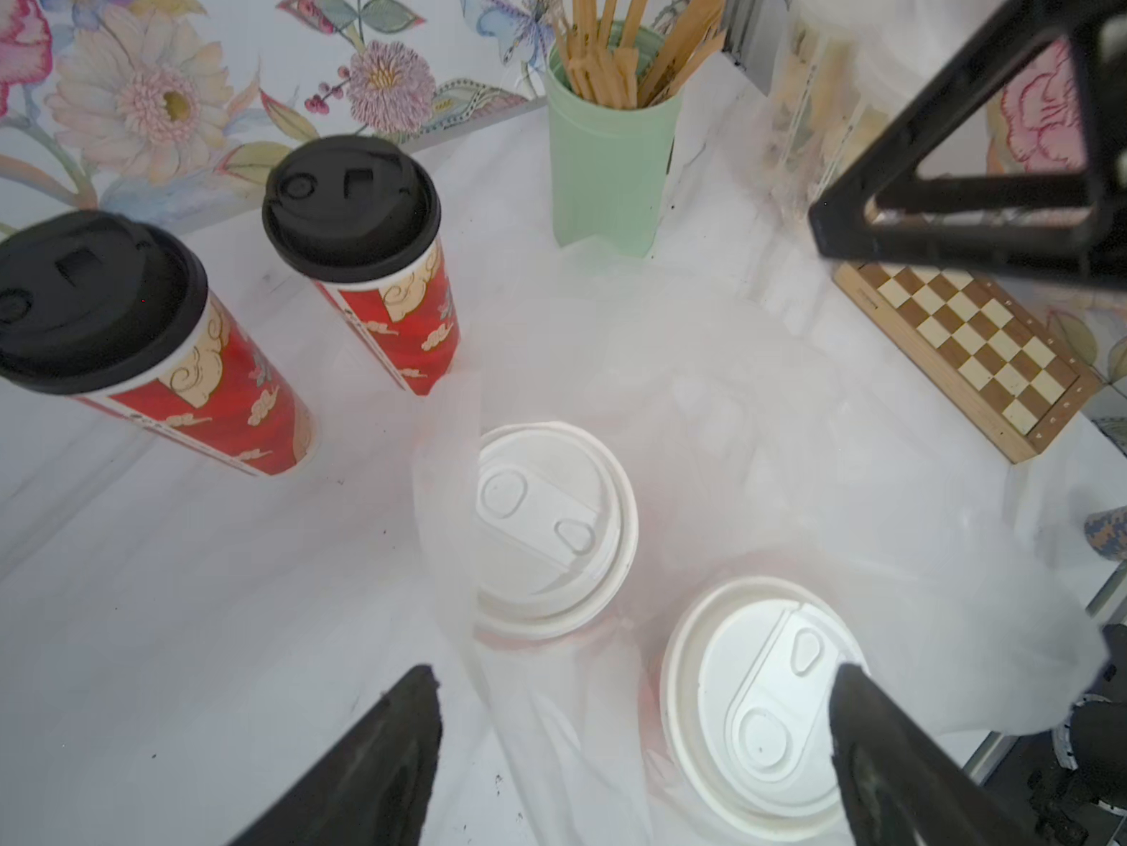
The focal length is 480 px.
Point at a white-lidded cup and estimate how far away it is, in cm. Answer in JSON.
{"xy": [553, 498], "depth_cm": 20.5}
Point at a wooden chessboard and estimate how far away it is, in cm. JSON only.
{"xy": [1008, 372], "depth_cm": 45.7}
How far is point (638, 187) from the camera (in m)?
0.40
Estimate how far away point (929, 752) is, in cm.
7.1
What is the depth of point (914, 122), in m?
0.10
